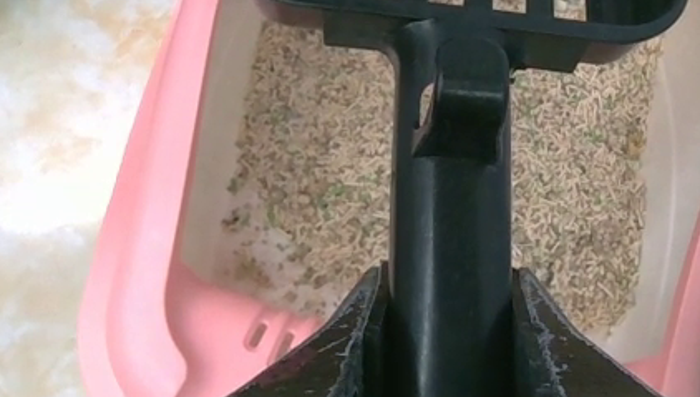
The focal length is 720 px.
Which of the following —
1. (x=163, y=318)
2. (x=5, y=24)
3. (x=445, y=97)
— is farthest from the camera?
(x=5, y=24)

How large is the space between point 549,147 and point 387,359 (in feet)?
1.07

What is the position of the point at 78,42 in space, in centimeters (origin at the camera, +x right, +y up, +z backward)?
(-15.4, 9.1, -44.6)

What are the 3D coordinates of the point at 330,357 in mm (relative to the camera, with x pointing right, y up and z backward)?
(-2, -22, -100)

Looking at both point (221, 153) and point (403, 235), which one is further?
point (221, 153)

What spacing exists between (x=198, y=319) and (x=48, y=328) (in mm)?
127

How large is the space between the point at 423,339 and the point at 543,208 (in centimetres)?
30.3

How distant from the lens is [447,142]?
0.421ft

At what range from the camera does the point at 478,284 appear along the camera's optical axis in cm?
12.4

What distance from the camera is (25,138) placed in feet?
1.40

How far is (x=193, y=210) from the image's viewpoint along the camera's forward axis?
1.339 feet

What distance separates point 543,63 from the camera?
0.15 metres

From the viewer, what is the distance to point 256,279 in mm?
398

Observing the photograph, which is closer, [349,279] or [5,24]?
[349,279]

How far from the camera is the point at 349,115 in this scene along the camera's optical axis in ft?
1.39

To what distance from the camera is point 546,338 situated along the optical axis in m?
0.10

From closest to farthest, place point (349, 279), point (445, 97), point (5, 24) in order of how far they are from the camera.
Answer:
point (445, 97)
point (349, 279)
point (5, 24)

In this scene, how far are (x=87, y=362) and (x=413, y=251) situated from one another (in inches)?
8.15

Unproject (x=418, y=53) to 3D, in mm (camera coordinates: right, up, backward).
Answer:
(13, 28, -136)

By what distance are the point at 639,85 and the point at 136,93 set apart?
0.30 m

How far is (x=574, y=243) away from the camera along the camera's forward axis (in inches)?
15.68

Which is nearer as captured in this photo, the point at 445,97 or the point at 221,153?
the point at 445,97

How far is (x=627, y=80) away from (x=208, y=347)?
11.39 inches
